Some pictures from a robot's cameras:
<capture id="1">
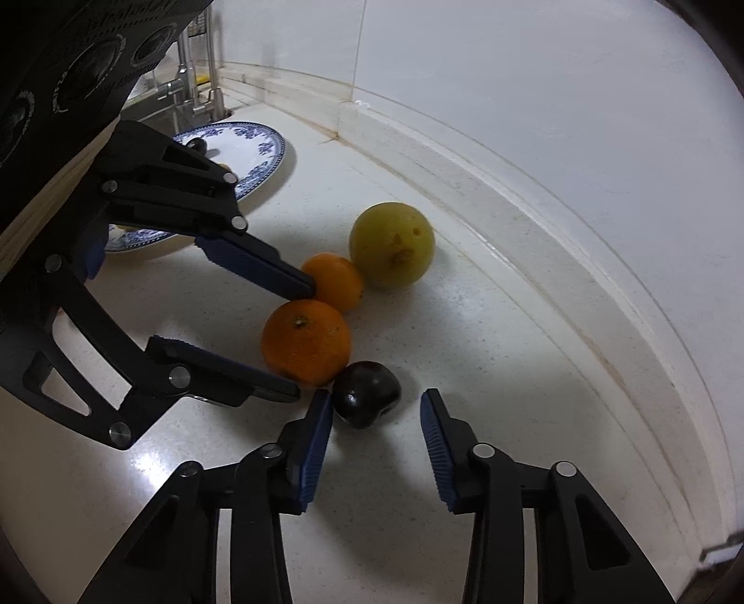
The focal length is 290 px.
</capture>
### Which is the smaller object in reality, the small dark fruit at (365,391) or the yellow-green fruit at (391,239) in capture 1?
The small dark fruit

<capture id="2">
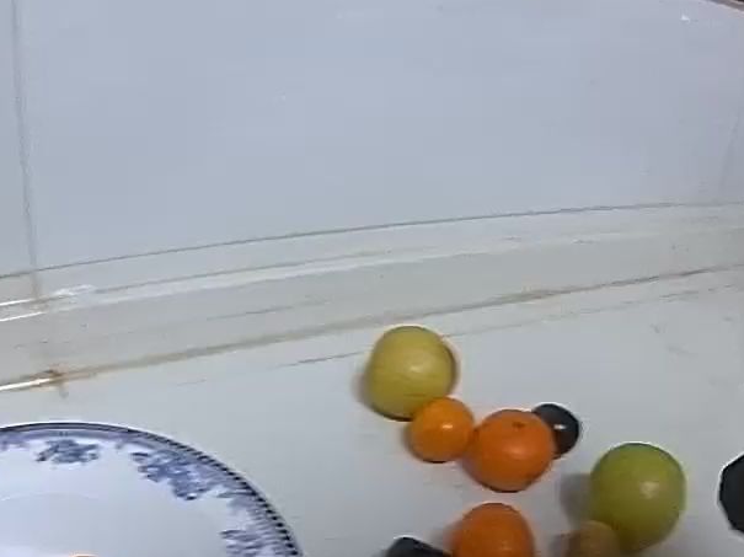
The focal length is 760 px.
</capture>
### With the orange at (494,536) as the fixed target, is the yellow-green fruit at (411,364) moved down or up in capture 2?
Down

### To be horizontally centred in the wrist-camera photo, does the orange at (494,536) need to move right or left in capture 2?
Left

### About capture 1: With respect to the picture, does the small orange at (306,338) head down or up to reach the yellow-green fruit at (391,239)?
Up

